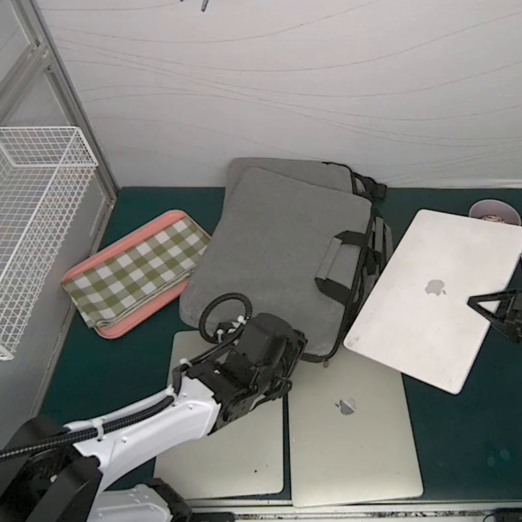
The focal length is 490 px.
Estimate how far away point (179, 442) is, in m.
0.563
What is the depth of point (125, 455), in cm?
47.4
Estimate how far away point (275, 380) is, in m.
0.741
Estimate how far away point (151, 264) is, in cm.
108.4
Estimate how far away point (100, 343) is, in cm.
97.4
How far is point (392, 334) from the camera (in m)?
0.821
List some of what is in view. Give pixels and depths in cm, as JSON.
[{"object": "grey laptop sleeve bag", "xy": [312, 255], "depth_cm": 98.1}, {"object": "grey zippered laptop bag", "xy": [340, 176], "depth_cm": 116.0}, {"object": "pink bowl with contents", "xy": [500, 211], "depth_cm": 114.3}, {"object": "green checkered cloth", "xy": [109, 290], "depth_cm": 104.2}]
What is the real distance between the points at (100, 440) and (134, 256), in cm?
68.0
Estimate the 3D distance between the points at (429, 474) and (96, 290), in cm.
75.2
